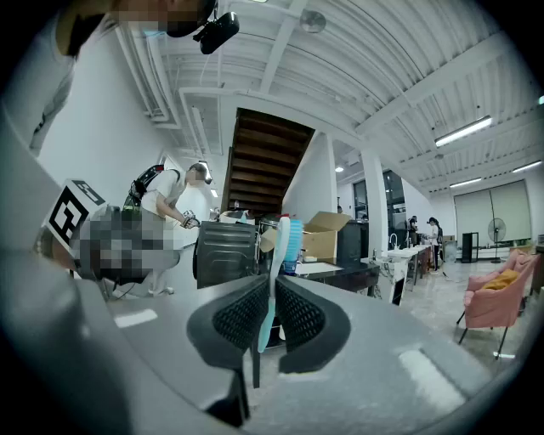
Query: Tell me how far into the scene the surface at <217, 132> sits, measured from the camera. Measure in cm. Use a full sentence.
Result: In this image, the depth of the surface at <217, 132> is roughly 202.5 cm.
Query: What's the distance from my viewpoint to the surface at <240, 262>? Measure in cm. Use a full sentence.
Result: Measured from the camera, the surface at <240, 262> is 107.4 cm away.
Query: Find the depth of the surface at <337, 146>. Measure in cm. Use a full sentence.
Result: Relative to the camera, the surface at <337, 146> sits at a depth of 424.1 cm.
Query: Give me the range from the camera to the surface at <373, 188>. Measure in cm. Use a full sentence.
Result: The range from the camera to the surface at <373, 188> is 168.2 cm.
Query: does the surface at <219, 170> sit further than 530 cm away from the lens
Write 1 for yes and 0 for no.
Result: 0
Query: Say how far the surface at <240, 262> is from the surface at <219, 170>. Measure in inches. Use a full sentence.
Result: A straight line from the surface at <240, 262> to the surface at <219, 170> would be 127.5 in long.
